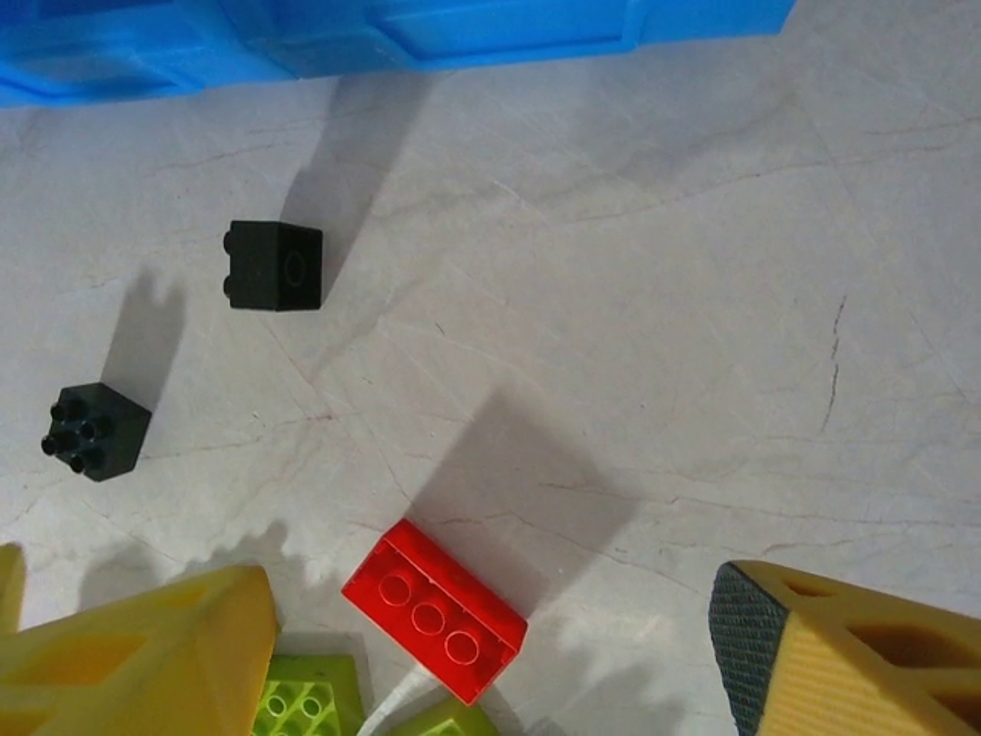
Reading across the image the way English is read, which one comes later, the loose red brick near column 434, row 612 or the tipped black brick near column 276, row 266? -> The loose red brick
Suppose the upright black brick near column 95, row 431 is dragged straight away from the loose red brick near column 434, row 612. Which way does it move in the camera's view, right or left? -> Left
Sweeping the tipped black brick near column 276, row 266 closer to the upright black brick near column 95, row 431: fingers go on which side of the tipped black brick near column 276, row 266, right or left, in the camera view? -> Right
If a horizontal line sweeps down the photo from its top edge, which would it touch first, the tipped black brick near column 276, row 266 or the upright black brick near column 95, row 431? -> The tipped black brick
